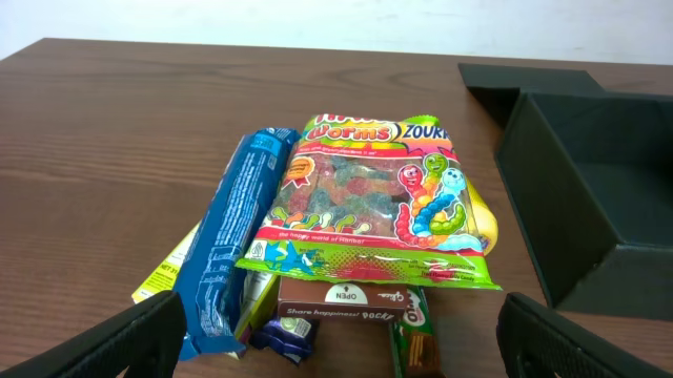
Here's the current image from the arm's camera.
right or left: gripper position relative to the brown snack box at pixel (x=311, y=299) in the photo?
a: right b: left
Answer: a
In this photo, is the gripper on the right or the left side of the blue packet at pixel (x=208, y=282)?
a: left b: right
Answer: b
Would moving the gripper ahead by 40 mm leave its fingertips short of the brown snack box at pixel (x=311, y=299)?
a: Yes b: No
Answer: a
